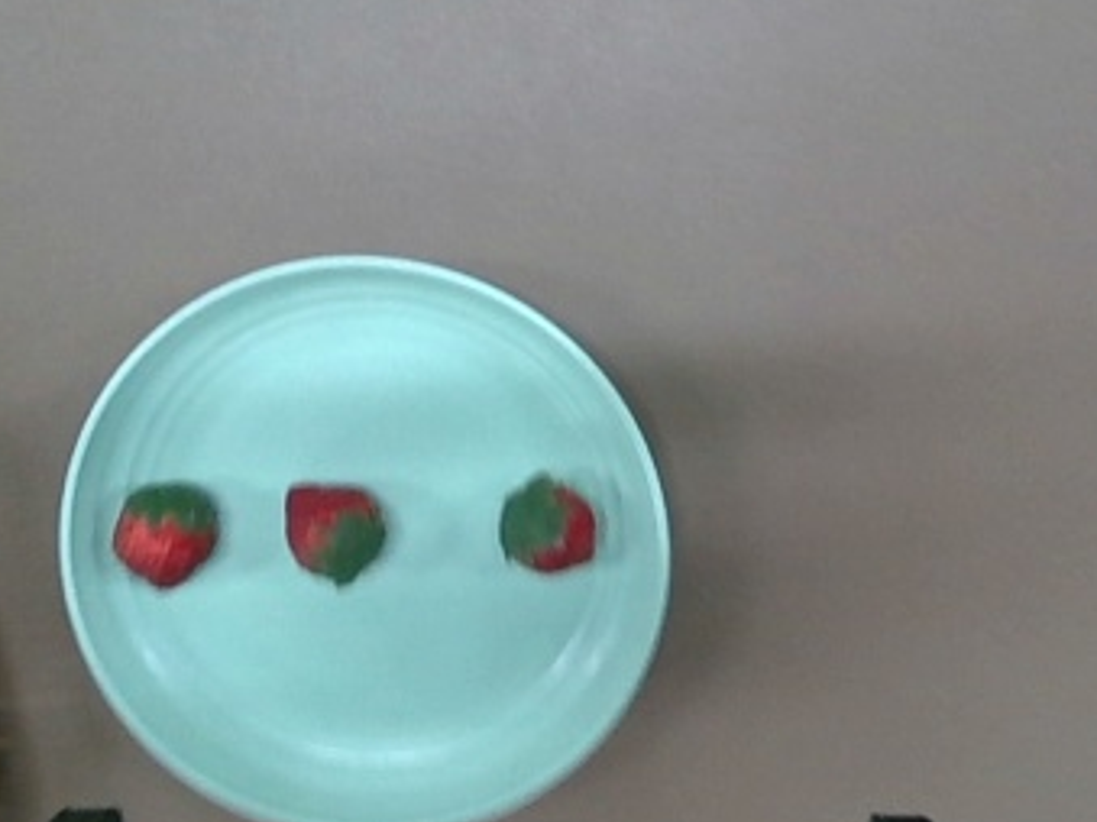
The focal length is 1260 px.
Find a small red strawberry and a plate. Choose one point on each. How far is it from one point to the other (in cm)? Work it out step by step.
Small red strawberry: at (169, 532), depth ≈ 40.0 cm
Plate: at (409, 700), depth ≈ 44.0 cm
Gap across the image ≈ 9.6 cm
Depth gap = 44.0 - 40.0 = 4.0 cm
Total distance = √(gap across the image² + depth gap²) = √(9.6² + 4.0²) = 10.4 cm
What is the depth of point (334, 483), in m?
0.422
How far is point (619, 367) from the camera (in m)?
0.425
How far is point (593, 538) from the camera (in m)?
0.418
